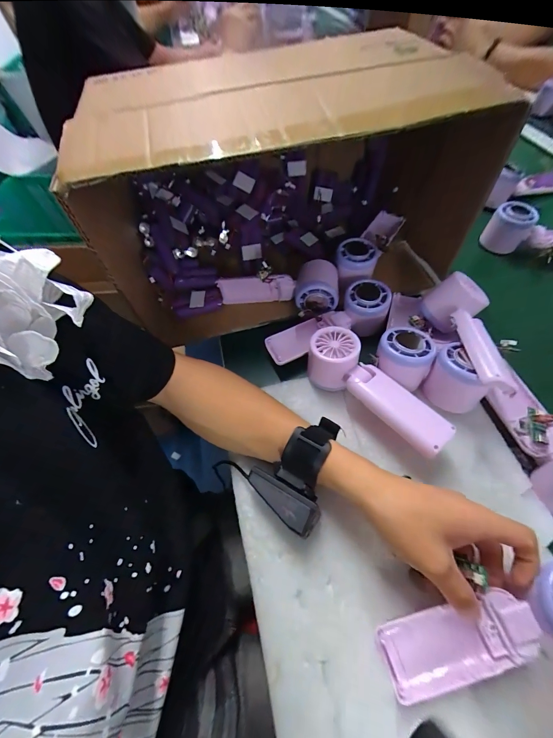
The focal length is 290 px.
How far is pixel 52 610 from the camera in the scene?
167mm

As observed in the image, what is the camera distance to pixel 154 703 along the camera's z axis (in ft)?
0.793

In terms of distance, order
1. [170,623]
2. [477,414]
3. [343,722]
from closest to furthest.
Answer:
[343,722] < [170,623] < [477,414]

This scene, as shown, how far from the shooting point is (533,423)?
29.2 centimetres

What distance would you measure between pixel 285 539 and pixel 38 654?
176mm

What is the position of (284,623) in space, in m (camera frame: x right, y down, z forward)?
(0.006, 0.207, 0.239)

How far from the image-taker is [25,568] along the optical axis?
0.527 ft

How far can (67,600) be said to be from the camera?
17.3cm

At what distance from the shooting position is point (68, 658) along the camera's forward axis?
16.5 cm

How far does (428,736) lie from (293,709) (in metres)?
0.108

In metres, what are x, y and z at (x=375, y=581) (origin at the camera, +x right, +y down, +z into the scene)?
(0.085, 0.182, 0.251)

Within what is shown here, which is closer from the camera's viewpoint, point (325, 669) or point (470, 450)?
point (325, 669)

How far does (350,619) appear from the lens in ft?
0.772

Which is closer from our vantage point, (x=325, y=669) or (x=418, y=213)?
(x=325, y=669)

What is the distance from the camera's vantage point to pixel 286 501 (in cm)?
25.5

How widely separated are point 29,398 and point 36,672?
0.146 m

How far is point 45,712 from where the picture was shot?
14.9 cm

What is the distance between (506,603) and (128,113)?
20.25 inches

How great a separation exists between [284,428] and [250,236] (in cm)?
30.0

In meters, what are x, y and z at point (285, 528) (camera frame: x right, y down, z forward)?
(0.008, 0.148, 0.274)

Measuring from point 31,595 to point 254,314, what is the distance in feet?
1.144

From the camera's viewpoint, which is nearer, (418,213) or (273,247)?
(273,247)

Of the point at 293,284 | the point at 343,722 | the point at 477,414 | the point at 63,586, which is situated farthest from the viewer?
the point at 293,284
